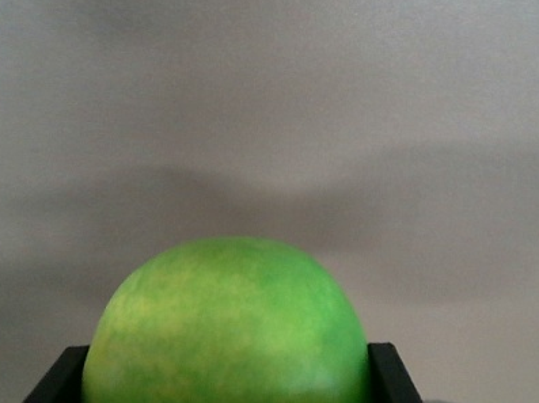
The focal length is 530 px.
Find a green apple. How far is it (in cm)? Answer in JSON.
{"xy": [227, 383], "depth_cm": 12.1}
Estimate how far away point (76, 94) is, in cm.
22.3
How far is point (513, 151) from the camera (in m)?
0.221
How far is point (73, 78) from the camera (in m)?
0.220
